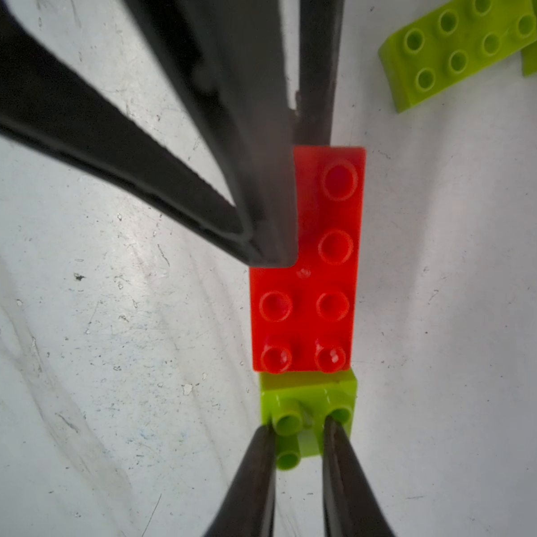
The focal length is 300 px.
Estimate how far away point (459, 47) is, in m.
0.140
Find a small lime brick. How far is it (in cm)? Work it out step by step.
Location: (304, 396)
Endpoints: (261, 421), (353, 418)
Span in pixels = √((353 - 261)² + (421 - 418)²) = 92 px
Real span ≈ 2.9 cm
Depth = focal length · real span / span in pixels = 300 · 2.9 / 92 = 9.5 cm
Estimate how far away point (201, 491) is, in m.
0.235
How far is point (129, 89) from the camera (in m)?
0.156
